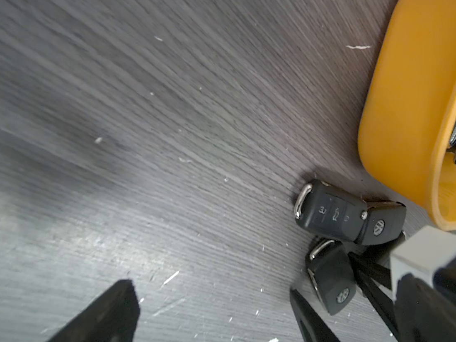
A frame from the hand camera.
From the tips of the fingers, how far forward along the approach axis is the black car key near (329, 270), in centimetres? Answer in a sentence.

The approach-axis offset between the TCP and the black car key near (329, 270) is 8.3 cm.

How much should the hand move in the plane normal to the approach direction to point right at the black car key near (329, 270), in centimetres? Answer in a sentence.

It's 5.0 cm right and 8.9 cm down in the gripper's frame.

